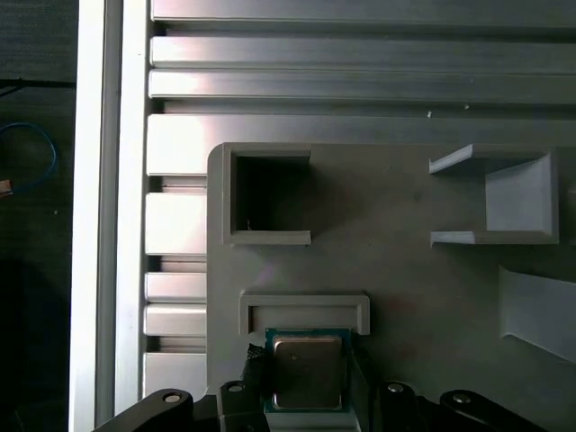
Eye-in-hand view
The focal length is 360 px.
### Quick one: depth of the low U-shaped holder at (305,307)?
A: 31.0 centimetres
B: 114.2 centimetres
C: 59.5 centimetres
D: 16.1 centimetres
D: 16.1 centimetres

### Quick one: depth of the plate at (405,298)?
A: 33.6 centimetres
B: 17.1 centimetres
B: 17.1 centimetres

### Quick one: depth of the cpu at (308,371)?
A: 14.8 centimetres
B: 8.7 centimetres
A: 14.8 centimetres

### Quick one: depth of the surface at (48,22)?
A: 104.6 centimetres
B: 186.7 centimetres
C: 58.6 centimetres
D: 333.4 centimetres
A: 104.6 centimetres

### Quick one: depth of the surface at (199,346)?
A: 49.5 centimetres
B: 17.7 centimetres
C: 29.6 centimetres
B: 17.7 centimetres

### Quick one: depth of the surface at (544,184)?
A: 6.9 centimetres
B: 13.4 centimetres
B: 13.4 centimetres

